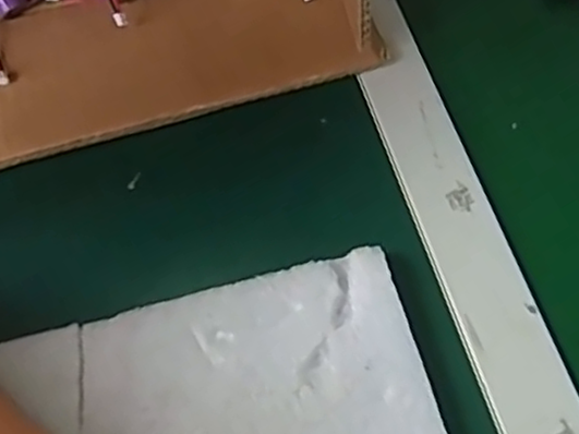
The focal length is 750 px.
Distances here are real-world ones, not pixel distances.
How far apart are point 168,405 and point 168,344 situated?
27 millimetres

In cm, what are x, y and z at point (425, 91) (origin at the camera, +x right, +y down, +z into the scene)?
(7.8, -7.2, 42.2)

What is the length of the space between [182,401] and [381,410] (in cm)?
8.4

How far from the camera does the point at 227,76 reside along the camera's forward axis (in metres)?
0.424

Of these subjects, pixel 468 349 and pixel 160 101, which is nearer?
pixel 468 349

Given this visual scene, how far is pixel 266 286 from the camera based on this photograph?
0.360 meters

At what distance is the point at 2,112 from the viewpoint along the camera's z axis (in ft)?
1.364

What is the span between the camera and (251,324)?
0.351m

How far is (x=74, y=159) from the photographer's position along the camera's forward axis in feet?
1.362

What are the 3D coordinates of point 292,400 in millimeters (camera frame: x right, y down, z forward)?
(2, 77, 331)

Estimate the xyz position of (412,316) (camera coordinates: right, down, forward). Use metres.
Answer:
(0.057, 0.045, 0.346)

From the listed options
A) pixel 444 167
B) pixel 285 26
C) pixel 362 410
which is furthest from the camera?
pixel 285 26

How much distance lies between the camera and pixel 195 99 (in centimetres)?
41.8

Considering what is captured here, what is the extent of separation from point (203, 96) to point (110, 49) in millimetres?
61

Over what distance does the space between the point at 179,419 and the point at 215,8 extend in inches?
9.55

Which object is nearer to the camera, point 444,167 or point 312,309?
point 312,309

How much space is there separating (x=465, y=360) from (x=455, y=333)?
0.043ft

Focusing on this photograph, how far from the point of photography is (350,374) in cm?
33.5

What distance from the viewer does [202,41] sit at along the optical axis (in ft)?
1.437

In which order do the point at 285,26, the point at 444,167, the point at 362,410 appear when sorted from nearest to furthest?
the point at 362,410
the point at 444,167
the point at 285,26

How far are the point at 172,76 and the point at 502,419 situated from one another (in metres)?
0.247

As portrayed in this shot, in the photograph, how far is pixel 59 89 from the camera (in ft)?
1.385

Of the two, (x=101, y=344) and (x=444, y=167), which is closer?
(x=101, y=344)
